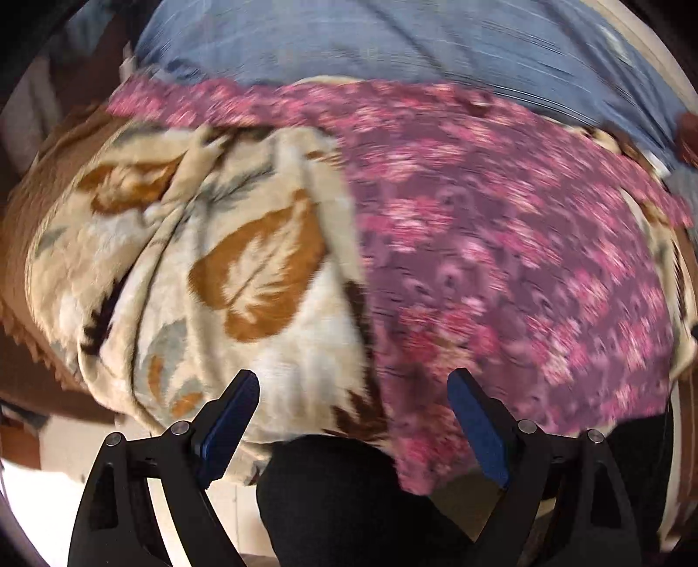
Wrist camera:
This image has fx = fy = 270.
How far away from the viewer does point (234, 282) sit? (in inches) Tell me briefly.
Measured from the camera, point (234, 282) is 8.4in away.

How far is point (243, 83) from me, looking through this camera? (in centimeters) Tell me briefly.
Measured from the camera, point (243, 83) is 38.4cm away.

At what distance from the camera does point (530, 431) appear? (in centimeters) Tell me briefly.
The distance from the camera to point (530, 431) is 6.4cm.

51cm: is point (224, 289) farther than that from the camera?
nope

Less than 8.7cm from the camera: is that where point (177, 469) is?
yep

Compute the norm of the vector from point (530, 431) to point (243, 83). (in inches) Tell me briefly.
In the real scene, point (530, 431) and point (243, 83) are separated by 24.9in, point to point.

